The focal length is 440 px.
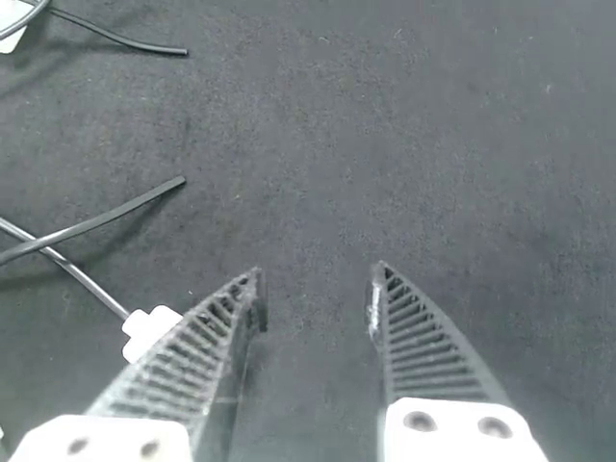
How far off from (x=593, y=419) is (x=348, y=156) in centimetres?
18.4

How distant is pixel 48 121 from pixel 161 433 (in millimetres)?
215

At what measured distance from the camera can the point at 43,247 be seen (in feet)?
0.701

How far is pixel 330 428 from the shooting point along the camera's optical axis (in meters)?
0.206

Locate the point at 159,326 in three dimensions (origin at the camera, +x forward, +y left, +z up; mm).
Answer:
(197, 64, -46)

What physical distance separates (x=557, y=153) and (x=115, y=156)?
0.252 m

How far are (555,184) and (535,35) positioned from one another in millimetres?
104

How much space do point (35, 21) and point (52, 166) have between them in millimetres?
92

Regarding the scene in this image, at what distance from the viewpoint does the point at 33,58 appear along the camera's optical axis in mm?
244

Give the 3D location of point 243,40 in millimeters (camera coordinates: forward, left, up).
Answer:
(261, 36, 109)

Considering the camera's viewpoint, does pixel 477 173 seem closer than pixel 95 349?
No

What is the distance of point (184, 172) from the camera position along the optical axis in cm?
23.4

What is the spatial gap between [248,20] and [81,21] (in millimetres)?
95

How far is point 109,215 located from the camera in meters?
0.221

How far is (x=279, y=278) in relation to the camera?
22.3 centimetres

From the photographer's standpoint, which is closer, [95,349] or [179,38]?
[95,349]

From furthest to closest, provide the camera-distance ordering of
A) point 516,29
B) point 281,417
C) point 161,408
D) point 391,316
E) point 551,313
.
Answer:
point 516,29 → point 551,313 → point 281,417 → point 391,316 → point 161,408

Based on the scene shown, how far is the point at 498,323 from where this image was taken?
0.748 feet

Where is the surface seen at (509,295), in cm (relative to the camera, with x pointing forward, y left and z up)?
(23.3, -11.0, -3.8)

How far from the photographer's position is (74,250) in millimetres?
217

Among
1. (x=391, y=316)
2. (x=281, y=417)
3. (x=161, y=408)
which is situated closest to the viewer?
(x=161, y=408)

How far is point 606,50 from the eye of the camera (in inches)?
11.31
